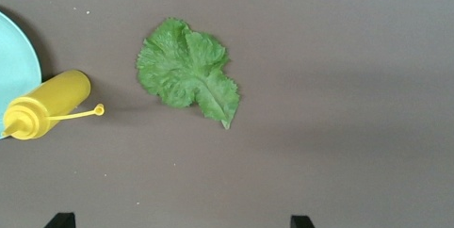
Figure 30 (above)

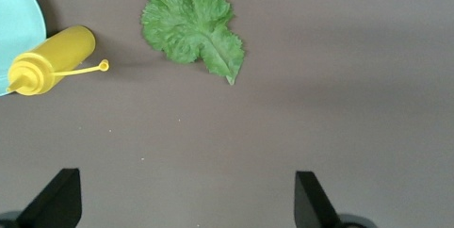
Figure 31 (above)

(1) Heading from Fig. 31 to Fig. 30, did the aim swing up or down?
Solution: up
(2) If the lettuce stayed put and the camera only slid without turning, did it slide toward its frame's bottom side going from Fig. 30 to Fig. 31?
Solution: yes
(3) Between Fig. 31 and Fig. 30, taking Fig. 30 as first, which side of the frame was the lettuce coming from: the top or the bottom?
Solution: the bottom
